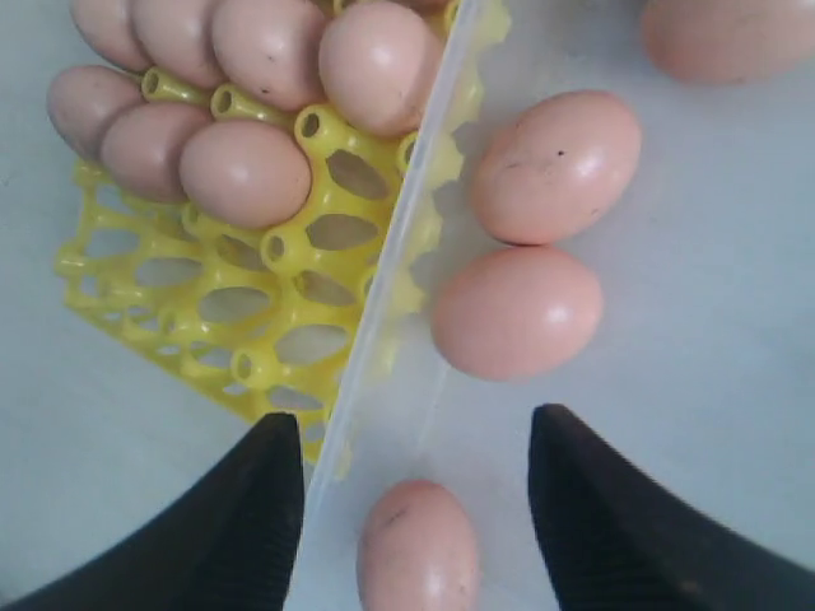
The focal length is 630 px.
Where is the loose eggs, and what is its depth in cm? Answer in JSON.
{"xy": [516, 312], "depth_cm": 19.2}
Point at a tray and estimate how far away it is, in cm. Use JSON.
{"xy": [242, 318], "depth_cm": 27.9}
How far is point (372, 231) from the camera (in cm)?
25.6
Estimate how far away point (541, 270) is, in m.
0.194
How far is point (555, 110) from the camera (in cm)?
19.5
